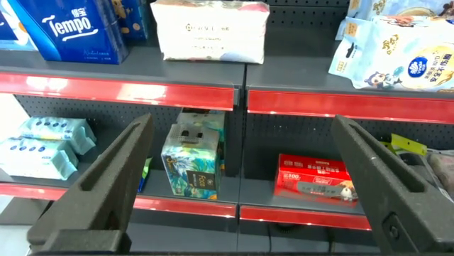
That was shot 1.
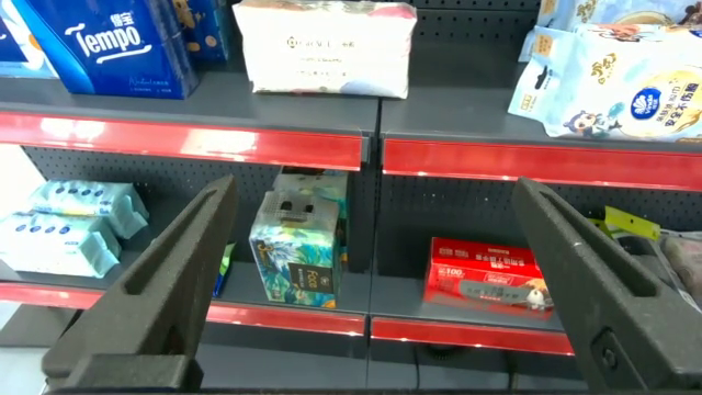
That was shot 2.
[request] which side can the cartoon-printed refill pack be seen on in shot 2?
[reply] right
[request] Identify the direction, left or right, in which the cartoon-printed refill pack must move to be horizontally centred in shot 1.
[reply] left
